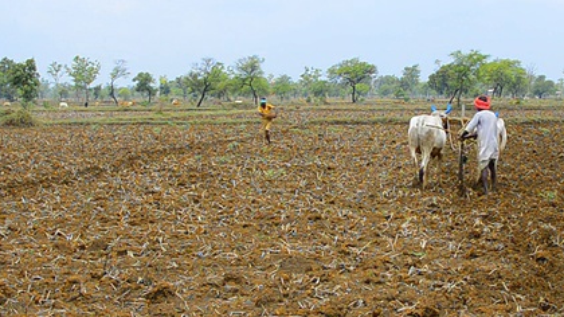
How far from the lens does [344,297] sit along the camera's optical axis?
5378 millimetres

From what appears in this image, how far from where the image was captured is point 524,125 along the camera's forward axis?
2266 centimetres

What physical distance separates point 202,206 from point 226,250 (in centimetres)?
245

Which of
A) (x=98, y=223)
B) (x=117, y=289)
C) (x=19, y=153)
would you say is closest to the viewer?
(x=117, y=289)

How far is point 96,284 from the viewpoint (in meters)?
6.06

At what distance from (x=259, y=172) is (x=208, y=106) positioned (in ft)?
132

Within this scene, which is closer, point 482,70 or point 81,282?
point 81,282

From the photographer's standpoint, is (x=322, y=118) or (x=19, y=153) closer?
(x=19, y=153)

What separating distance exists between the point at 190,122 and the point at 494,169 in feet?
67.3

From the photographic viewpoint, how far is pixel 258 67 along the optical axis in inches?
2418

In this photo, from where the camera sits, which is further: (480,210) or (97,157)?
(97,157)

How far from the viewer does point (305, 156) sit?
14.8 metres

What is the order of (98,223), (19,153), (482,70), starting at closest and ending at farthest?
(98,223)
(19,153)
(482,70)

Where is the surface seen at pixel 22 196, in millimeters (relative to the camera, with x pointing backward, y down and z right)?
(-10518, 714, -4821)

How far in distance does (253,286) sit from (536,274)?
303 centimetres

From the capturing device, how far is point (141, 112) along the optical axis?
139 feet

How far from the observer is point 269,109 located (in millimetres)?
16800

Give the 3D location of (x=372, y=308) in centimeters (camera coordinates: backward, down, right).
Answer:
(-510, 140, 85)

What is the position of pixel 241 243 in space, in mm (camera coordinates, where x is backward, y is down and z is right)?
(-7221, 1113, -531)

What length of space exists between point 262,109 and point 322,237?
9713 millimetres

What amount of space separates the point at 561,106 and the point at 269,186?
4004cm

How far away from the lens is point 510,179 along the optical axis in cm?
1037

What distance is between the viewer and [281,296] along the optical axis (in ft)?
18.0
